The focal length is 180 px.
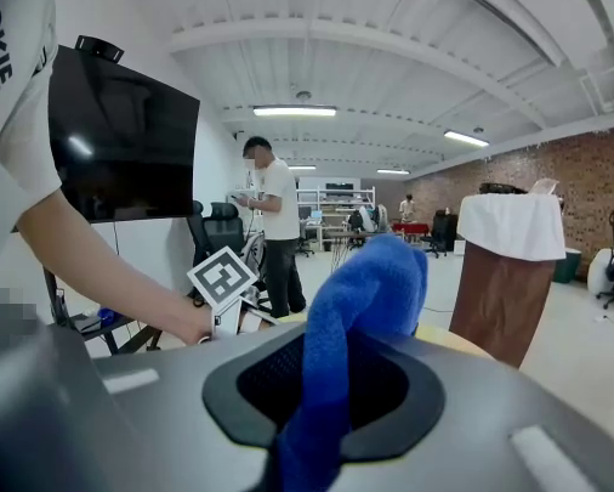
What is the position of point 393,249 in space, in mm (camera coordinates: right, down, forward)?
(49, 2, 96)

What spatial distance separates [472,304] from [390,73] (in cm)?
279.9

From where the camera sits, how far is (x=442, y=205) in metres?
4.455

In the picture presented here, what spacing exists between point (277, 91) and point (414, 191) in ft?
16.918

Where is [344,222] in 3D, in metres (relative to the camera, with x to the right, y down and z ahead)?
(1.011, -0.633, 4.907)

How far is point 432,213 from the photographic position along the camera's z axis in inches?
190.34

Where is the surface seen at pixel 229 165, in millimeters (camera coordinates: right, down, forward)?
(-1592, -1593, 3423)

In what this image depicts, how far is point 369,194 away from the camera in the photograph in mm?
4751

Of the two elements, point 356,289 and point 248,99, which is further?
point 248,99

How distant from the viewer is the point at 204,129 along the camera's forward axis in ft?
7.565

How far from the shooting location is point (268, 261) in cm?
141.6

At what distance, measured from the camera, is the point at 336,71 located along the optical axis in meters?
1.790

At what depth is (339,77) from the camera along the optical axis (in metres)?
1.905

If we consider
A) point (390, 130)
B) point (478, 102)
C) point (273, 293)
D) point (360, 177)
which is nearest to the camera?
point (273, 293)

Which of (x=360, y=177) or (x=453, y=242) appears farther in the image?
(x=360, y=177)

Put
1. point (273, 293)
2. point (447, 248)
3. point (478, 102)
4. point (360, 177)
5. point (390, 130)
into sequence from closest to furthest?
point (273, 293) < point (478, 102) < point (390, 130) < point (447, 248) < point (360, 177)

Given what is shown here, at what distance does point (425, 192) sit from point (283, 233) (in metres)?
5.651

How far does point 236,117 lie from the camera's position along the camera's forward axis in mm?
2775

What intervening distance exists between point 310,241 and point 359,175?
230.5cm

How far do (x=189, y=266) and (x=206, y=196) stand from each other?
3.532ft

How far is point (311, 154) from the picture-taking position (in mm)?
4573

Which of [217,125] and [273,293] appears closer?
[273,293]
